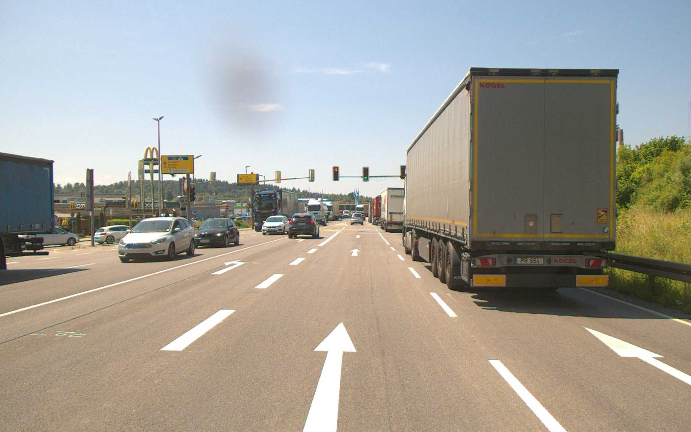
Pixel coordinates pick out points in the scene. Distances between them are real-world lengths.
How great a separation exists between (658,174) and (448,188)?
41.3 metres

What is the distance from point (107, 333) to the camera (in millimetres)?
7825

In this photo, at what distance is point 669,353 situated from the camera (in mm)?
7027

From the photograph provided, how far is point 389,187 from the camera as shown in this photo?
2183 inches

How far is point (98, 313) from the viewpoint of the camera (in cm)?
928

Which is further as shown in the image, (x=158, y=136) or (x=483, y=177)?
(x=158, y=136)

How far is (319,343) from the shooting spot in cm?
743

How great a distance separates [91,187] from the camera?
4389 cm

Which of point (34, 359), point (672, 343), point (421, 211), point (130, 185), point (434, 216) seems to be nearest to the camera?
point (34, 359)

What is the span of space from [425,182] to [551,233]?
8.00 metres

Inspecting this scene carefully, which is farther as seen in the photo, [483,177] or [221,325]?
[483,177]

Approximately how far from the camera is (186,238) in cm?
2310

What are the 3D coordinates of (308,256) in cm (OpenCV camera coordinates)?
(-136, 143, 2266)

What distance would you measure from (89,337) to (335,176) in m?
52.8

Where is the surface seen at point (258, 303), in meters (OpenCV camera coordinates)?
(-1.51, 1.45, 10.69)

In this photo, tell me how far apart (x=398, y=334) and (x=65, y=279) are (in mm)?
10305

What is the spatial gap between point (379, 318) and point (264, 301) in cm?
265

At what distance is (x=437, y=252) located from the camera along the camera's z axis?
52.0ft

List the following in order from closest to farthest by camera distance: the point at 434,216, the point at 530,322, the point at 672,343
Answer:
the point at 672,343, the point at 530,322, the point at 434,216

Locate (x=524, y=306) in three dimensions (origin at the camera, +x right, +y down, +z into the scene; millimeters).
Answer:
(3114, 1494, 10634)

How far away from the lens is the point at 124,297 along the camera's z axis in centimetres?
1113

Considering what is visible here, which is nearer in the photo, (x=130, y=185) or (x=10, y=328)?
(x=10, y=328)

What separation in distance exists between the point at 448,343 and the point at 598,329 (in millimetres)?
2467
